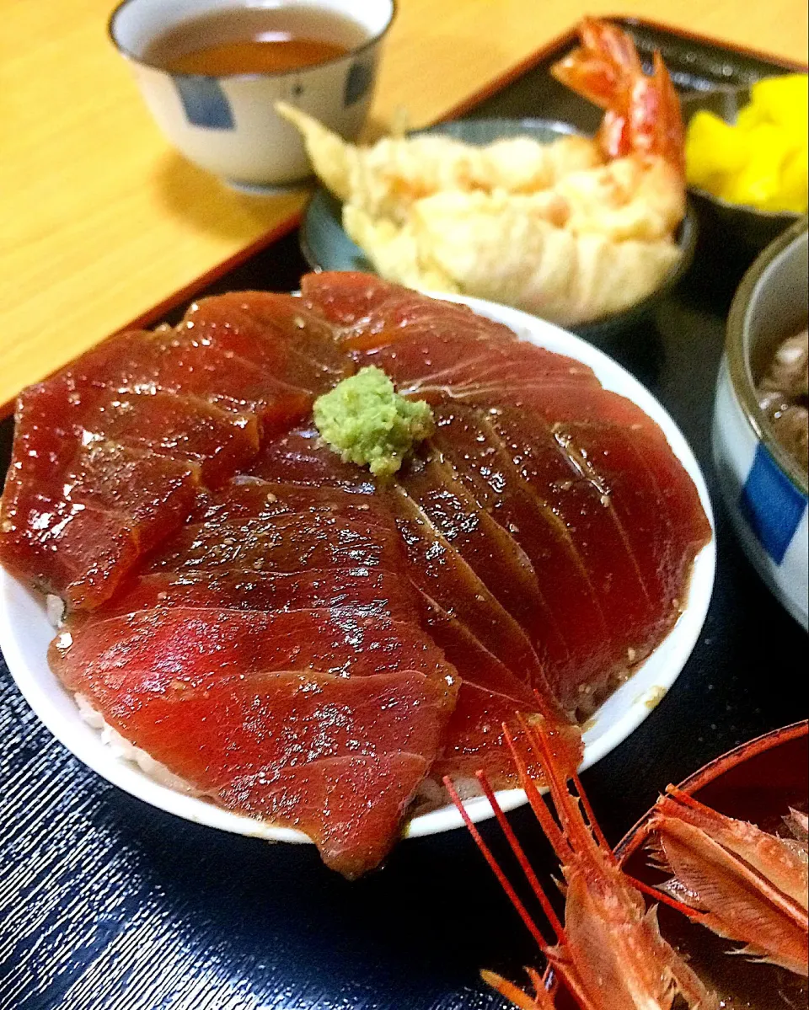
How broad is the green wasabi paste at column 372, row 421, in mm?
24 mm
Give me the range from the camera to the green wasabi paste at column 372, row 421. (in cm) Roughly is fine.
25 cm
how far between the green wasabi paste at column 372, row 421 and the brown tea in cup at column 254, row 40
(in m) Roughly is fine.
0.19 m
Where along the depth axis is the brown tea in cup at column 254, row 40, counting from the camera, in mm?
386 mm
